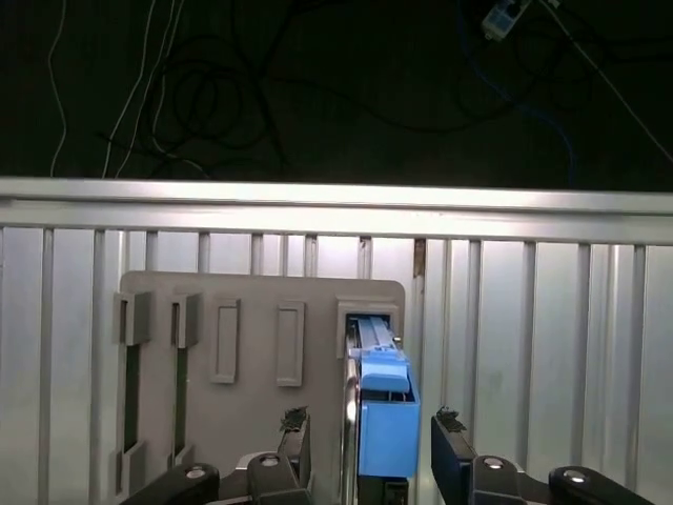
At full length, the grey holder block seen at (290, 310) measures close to 5.8 centimetres.
